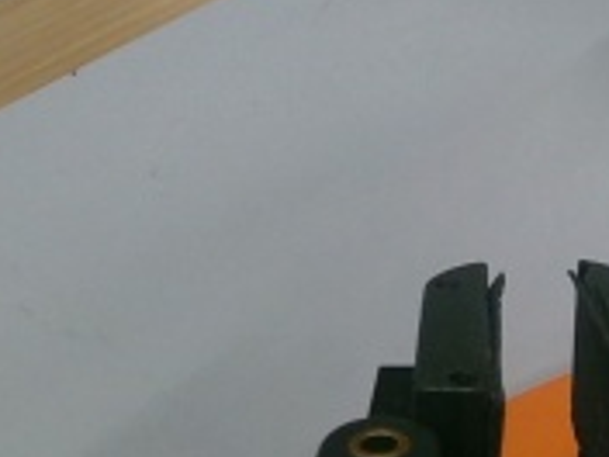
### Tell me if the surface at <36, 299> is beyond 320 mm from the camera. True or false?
false

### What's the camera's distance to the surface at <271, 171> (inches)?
9.7 in

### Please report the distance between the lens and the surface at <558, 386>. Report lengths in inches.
6.8 in

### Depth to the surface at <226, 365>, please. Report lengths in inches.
8.1 in

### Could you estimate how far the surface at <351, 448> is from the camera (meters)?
0.072 m

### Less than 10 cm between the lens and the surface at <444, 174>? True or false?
false

